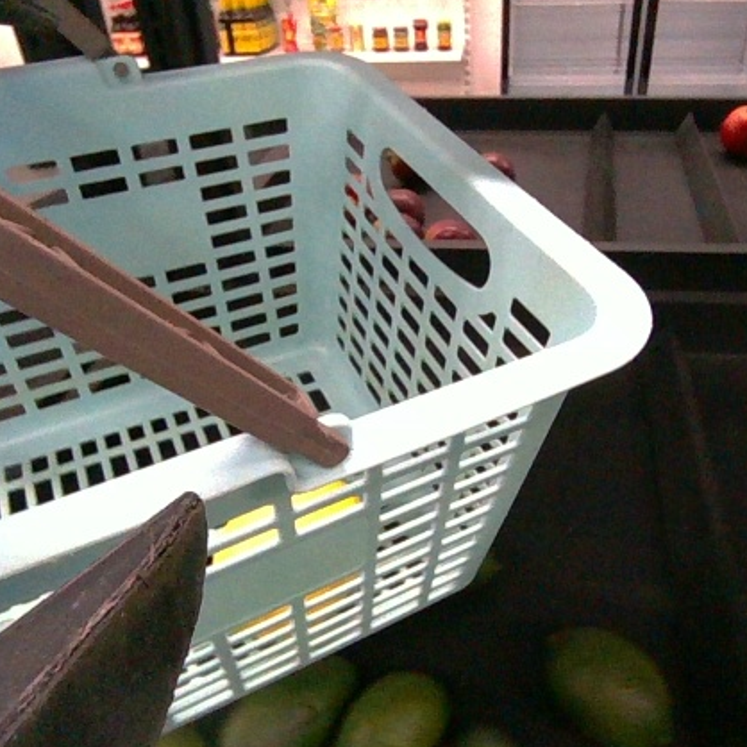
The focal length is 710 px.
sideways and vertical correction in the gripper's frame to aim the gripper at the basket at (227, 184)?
Left by 5.2 in, down by 1.9 in
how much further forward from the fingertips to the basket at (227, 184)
13.2 in
